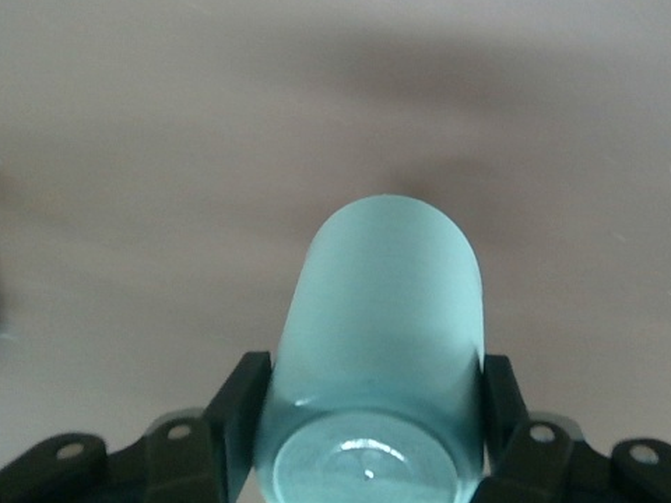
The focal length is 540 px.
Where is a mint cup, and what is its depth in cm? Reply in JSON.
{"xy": [371, 429], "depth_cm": 11.7}
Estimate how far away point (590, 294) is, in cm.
34.0
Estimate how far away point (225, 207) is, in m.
0.333
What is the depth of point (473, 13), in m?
0.288
